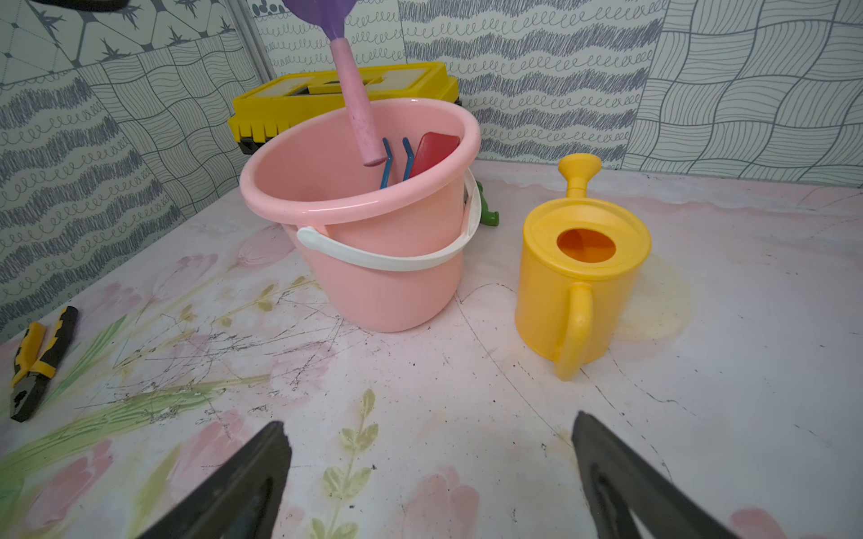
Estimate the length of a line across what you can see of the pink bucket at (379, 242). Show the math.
Real size ≈ 19.1 cm
Edge pixels: (308, 265), (476, 121)
Apparent size = √((476 - 308)² + (265 - 121)²) = 221 px
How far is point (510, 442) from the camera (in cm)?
25.6
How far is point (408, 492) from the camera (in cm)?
24.0
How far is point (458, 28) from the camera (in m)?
0.524
